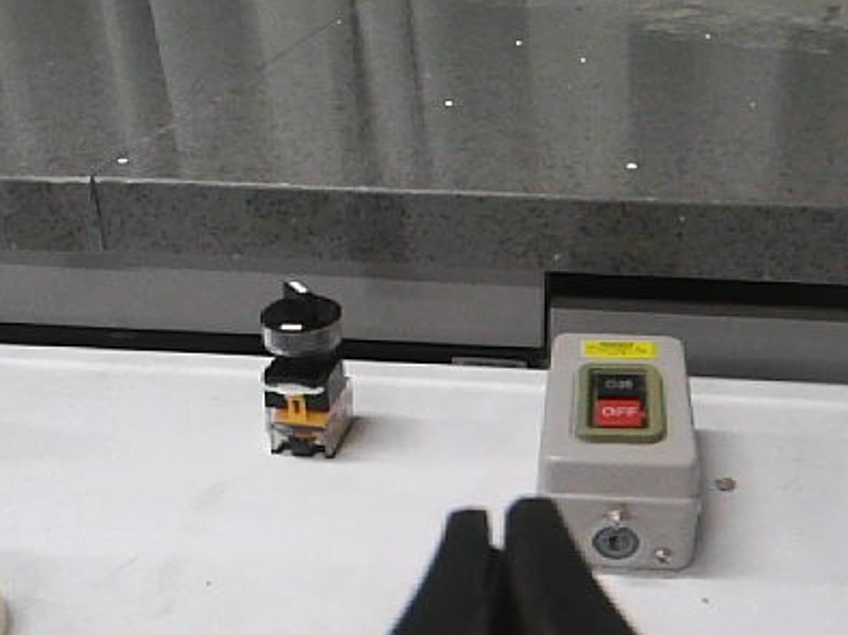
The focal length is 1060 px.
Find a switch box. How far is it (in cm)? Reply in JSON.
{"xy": [616, 459], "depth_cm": 37.9}
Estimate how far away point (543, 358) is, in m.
0.554
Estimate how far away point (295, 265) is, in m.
0.534
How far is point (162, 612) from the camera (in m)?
0.383
